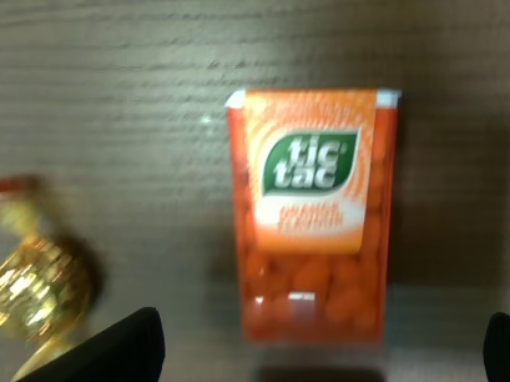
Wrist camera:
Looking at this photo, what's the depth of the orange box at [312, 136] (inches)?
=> 3.6
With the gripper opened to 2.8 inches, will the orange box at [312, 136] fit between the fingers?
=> yes
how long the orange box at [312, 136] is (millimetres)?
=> 63
